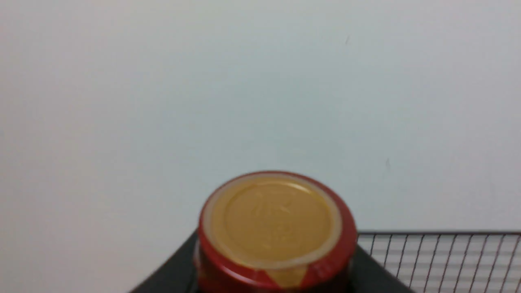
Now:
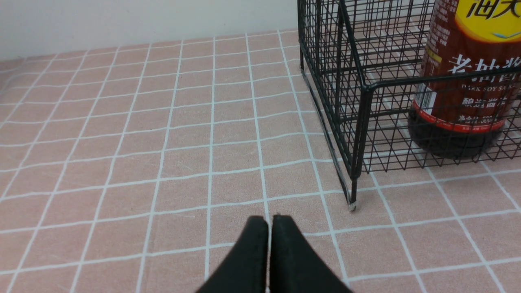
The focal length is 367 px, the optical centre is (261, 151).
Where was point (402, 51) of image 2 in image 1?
out of view
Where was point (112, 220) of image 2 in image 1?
out of view
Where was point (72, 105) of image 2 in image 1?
out of view
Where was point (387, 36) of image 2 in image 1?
out of view
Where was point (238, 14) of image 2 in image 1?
out of view
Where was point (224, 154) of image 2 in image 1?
out of view
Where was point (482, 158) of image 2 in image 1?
out of view
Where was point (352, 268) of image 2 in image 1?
out of view
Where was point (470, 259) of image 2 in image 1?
out of view
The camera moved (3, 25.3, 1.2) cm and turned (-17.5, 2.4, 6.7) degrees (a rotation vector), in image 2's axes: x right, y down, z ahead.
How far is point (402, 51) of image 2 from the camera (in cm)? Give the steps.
Same point in image 1: out of view, so can't triangulate
Depth ≈ 47.5 cm
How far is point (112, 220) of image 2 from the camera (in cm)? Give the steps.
Same point in image 1: out of view, so can't triangulate
Depth ≈ 31.1 cm
